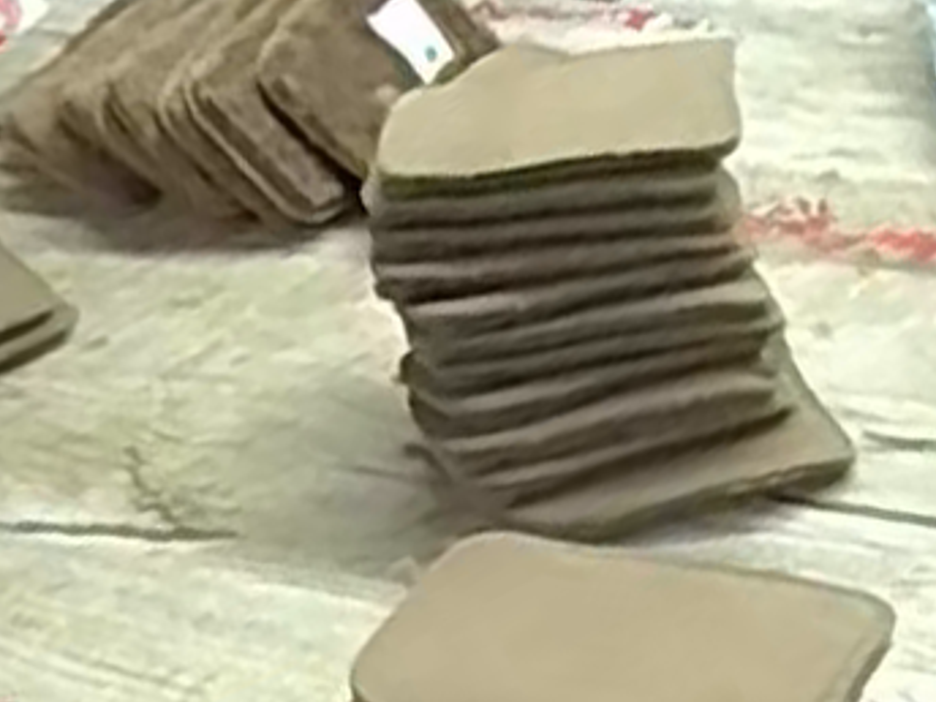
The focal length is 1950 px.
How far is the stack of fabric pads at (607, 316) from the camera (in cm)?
62.2
